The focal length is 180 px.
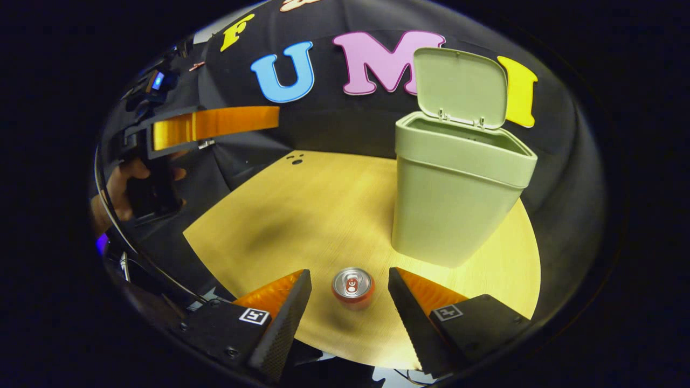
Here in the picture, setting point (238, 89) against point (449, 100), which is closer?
point (449, 100)

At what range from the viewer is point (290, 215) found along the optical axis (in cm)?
47.6

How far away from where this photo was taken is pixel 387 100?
0.46 meters

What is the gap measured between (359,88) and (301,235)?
1.738ft

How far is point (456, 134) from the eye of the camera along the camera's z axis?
28.3cm

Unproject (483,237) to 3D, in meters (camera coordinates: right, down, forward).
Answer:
(0.204, 0.061, 0.190)

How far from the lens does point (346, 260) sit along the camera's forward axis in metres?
0.34

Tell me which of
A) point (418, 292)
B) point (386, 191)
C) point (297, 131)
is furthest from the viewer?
point (297, 131)

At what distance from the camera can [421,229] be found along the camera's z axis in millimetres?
253

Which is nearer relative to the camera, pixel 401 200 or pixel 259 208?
pixel 401 200

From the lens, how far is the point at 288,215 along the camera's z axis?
18.77 inches

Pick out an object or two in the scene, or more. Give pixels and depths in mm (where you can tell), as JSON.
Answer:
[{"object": "table", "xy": [302, 215], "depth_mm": 468}, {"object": "upright pop can", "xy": [352, 287]}, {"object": "open bin", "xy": [458, 178], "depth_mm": 163}]

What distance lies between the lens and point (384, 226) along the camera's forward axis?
0.40m

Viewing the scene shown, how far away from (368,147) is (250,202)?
51.8 centimetres

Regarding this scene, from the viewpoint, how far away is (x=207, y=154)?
710 mm

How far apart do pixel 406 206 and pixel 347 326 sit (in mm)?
243

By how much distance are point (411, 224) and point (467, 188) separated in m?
0.12

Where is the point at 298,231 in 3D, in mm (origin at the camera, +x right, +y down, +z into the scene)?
(-114, 88, 417)
